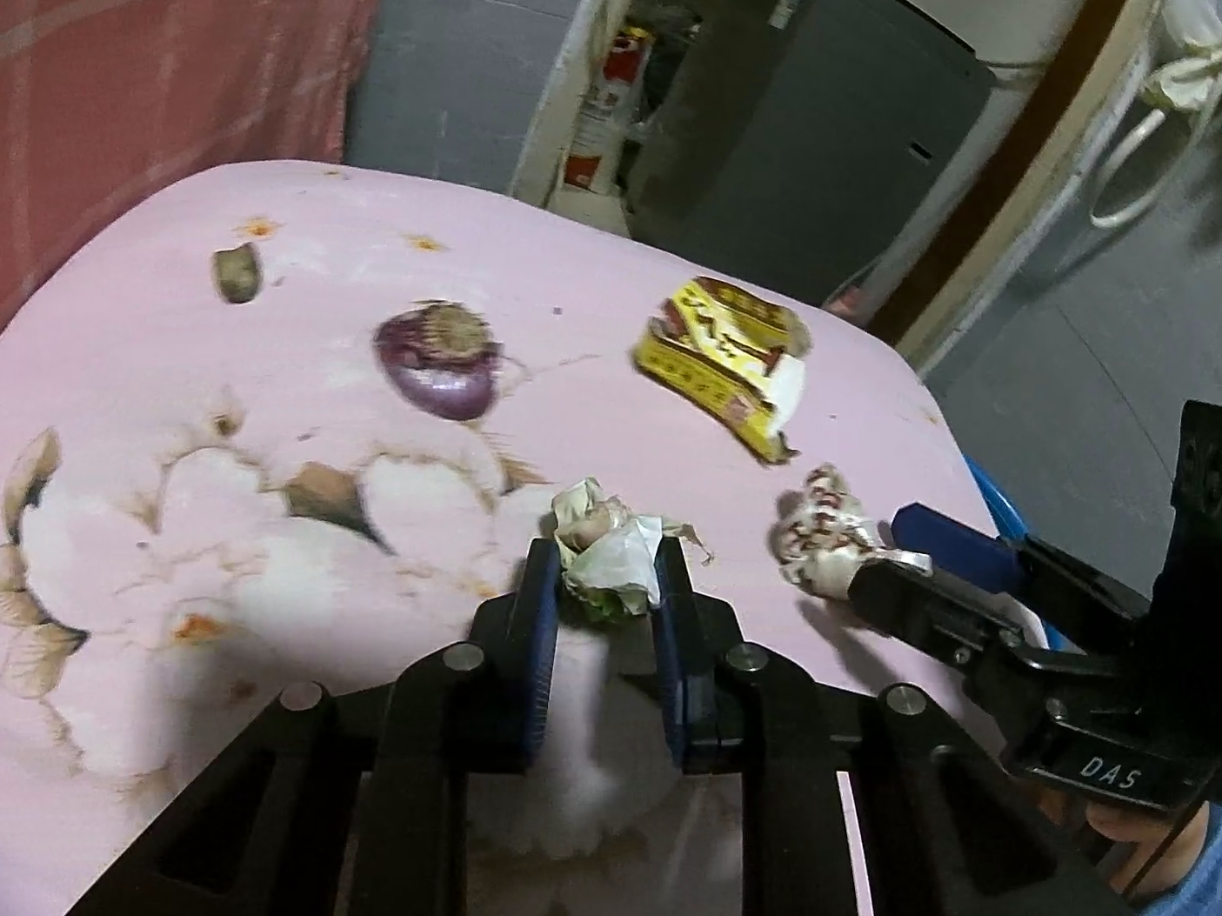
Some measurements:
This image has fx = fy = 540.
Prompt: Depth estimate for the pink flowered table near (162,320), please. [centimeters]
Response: roughly 12.7 cm

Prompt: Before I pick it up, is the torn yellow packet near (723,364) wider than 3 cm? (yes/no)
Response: yes

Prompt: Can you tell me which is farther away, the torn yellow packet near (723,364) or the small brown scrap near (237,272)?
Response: the torn yellow packet

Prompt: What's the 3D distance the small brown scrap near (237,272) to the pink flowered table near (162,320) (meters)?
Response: roughly 0.031 m

